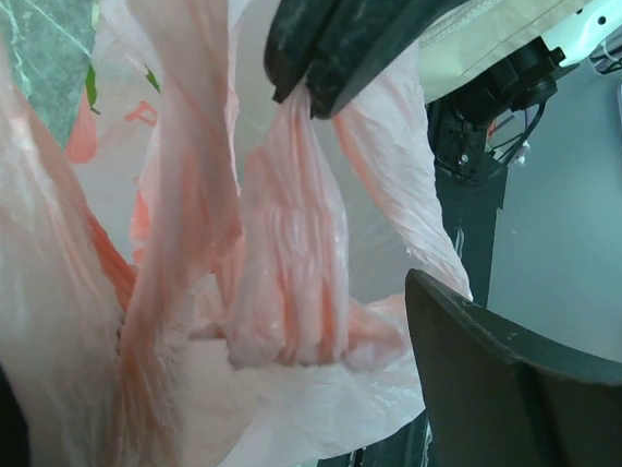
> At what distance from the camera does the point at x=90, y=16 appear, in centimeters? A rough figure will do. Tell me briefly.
The point at x=90, y=16 is at a depth of 40 centimeters.
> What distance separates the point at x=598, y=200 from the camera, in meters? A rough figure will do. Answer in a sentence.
The z-distance from the camera to the point at x=598, y=200 is 0.61 meters.
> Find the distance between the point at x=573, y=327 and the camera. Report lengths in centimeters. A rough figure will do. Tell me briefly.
The point at x=573, y=327 sits 52 centimeters from the camera.
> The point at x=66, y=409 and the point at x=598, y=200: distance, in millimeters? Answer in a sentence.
In the real scene, the point at x=66, y=409 and the point at x=598, y=200 are separated by 707 millimeters, point to point.
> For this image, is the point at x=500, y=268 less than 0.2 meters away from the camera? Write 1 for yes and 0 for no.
0
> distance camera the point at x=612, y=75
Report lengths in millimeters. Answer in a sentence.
The distance from the camera to the point at x=612, y=75 is 717 millimeters.
